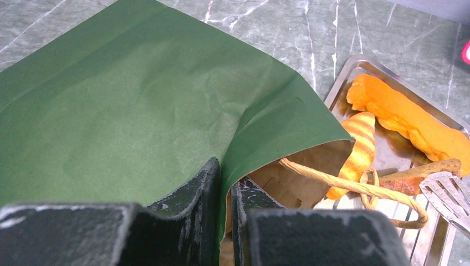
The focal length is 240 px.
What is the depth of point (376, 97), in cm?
35.5
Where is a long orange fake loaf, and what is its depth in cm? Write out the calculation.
Position in the image: (439, 141)
Edges: (404, 137), (422, 109)
Span in the image = sqrt((422 - 404)^2 + (137 - 109)^2) = 33 px
True span ≈ 4.9 cm
Depth = focal length * true span / span in the image = 240 * 4.9 / 33 = 35.6 cm
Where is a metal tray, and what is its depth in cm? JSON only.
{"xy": [428, 241], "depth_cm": 34.2}
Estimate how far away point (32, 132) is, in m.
0.248
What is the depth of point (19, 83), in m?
0.270
